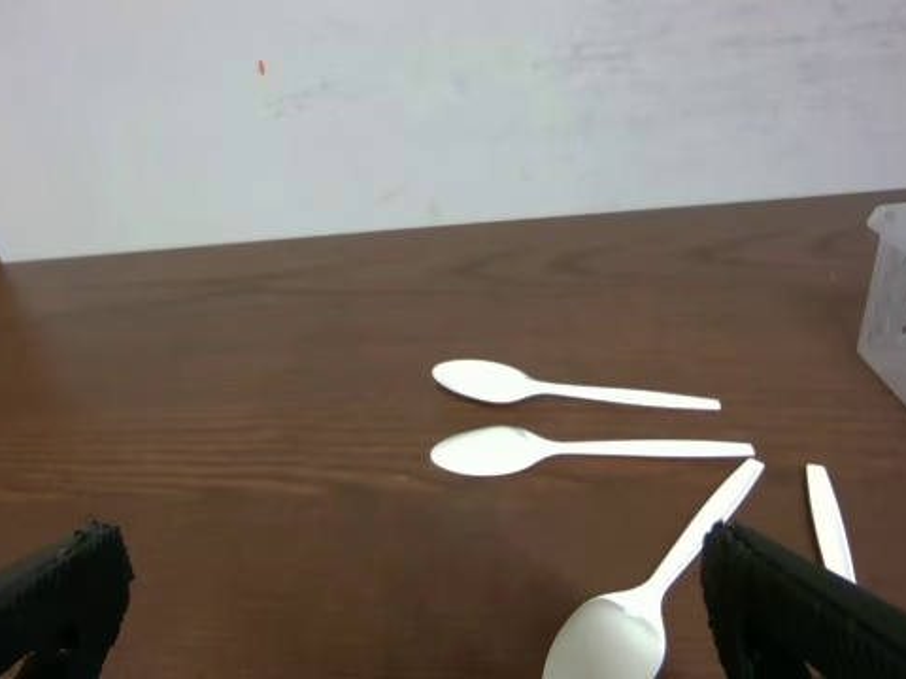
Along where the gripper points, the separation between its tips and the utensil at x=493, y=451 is 20.9 centimetres.
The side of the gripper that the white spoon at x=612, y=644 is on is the right.
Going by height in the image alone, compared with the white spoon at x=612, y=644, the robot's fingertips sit higher.
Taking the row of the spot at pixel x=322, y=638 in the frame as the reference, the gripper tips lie above it.
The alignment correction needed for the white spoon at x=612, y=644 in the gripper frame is 8.1 centimetres right and 14.1 centimetres down.
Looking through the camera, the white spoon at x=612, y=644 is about 24.0 centimetres away.
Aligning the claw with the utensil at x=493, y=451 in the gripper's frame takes 4.8 centimetres right and 13.4 centimetres down.
